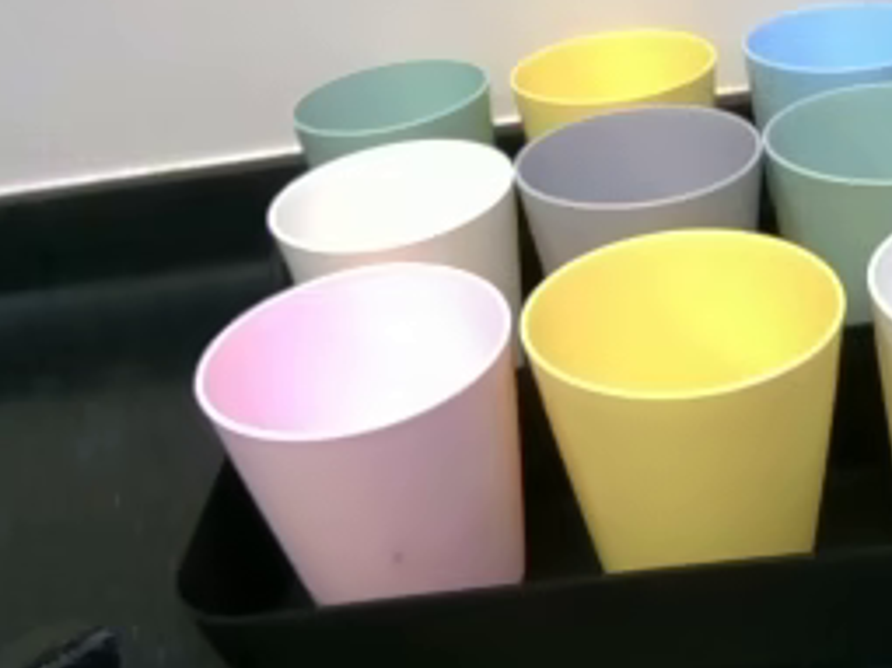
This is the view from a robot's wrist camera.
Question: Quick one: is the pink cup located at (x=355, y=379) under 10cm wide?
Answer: yes

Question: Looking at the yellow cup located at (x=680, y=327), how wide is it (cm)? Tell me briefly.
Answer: That'd be about 6.4cm.

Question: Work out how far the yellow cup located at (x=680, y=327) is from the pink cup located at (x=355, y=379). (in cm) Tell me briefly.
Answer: Approximately 8.7cm.

